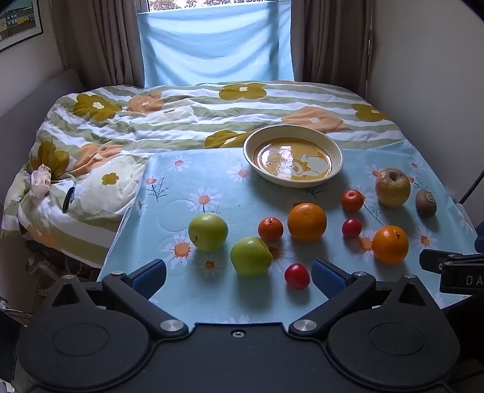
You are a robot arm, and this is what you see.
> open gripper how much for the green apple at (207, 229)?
53 mm
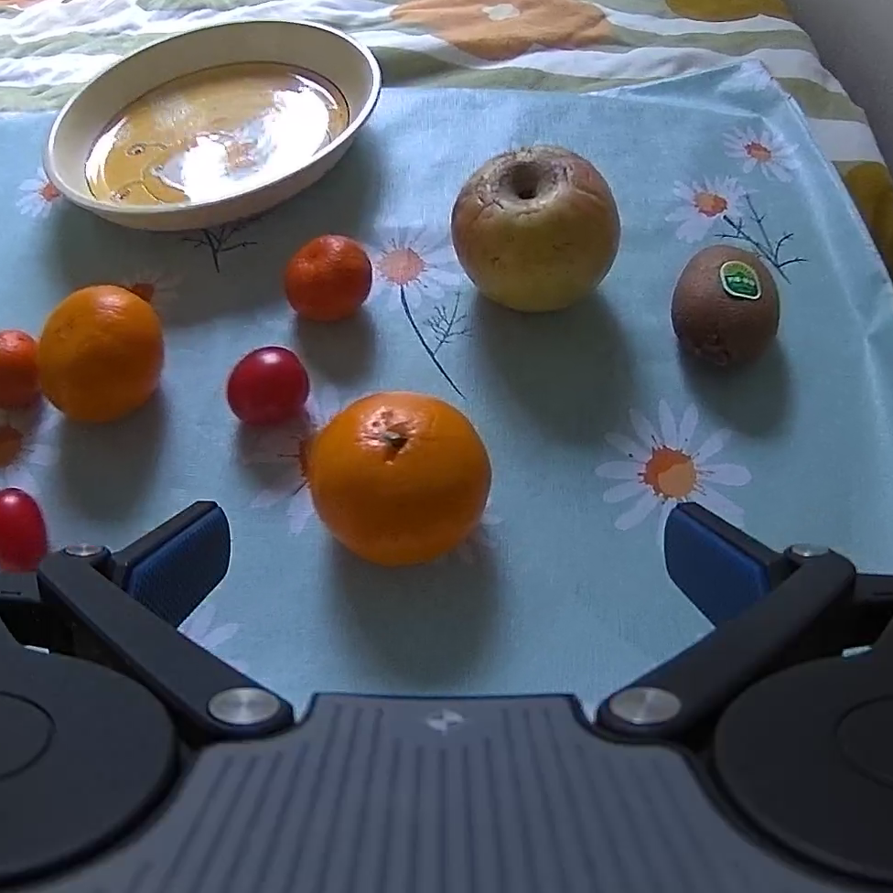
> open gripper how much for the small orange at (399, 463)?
59 mm
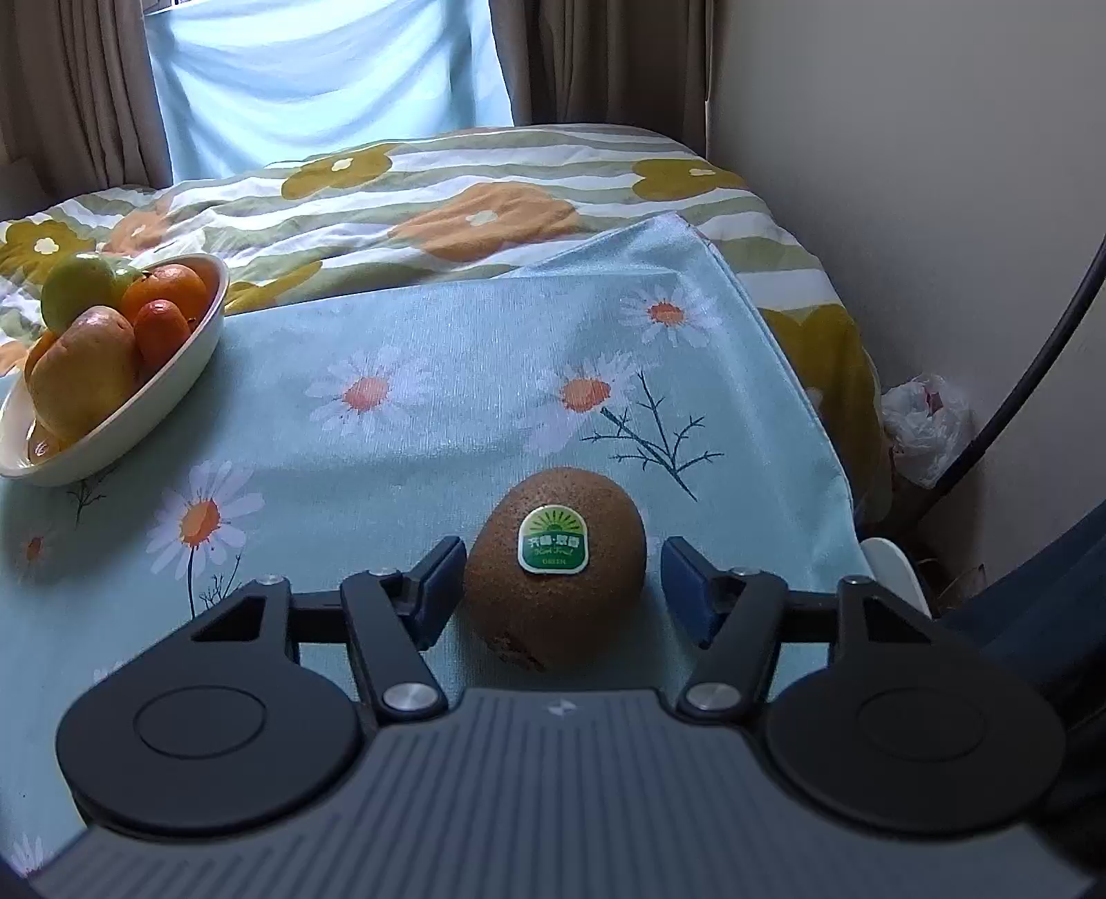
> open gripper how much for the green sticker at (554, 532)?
16 mm
